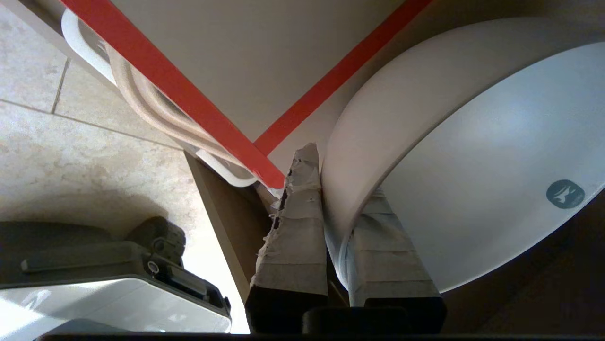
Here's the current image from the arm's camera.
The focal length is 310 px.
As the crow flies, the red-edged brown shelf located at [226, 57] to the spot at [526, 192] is 19.1 centimeters.
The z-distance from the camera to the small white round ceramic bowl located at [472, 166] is 19.7 centimeters.
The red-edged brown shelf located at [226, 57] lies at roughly 10.9 centimeters from the camera.
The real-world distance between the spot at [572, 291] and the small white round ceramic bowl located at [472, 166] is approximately 43.9 centimeters.
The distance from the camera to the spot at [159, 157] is 62.6 centimeters.
